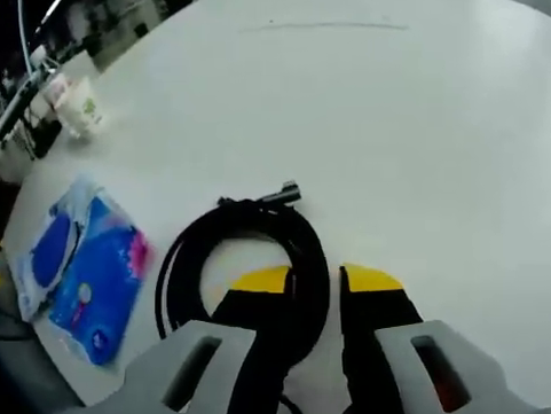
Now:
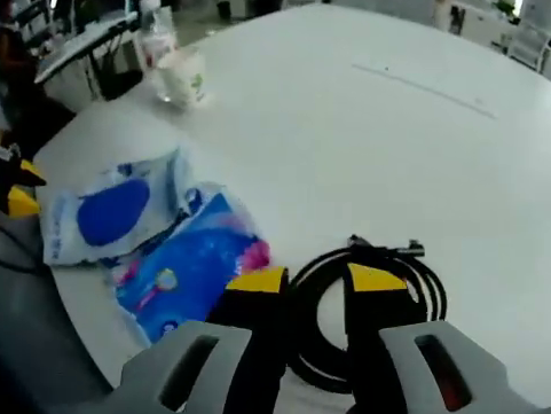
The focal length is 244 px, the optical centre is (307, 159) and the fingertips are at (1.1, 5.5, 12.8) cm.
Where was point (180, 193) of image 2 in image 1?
[82, 211]
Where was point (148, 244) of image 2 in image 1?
[66, 266]
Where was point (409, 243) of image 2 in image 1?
[282, 186]
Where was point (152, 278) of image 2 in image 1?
[75, 294]
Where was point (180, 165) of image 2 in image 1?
[83, 187]
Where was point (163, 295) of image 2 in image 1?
[86, 308]
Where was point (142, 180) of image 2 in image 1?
[63, 213]
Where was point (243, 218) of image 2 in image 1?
[121, 214]
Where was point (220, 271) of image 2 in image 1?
[118, 270]
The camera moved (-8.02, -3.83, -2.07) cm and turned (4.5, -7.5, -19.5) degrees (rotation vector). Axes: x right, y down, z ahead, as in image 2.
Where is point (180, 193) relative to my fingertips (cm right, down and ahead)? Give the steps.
In image 1: (82, 211)
Lens distortion: too large to triangulate
Estimated depth ≈ 18.5 cm
Right of the camera ≈ -10.7 cm
Down from the camera ≈ 2.9 cm
Offset = (right, down, depth) − fingertips = (-10.7, 2.9, 18.5) − (1.1, 5.5, 12.8) = (-11.8, -2.6, 5.7) cm
Would closing now pinch that exact spot? no
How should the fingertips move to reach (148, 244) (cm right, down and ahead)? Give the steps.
In image 1: (66, 266)
Lens distortion: too large to triangulate
Estimated depth ≈ 15.8 cm
Right of the camera ≈ -12.9 cm
Down from the camera ≈ 6.9 cm
Offset = (right, down, depth) − fingertips = (-12.9, 6.9, 15.8) − (1.1, 5.5, 12.8) = (-14.0, 1.4, 3.0) cm
Would closing now pinch that exact spot? no
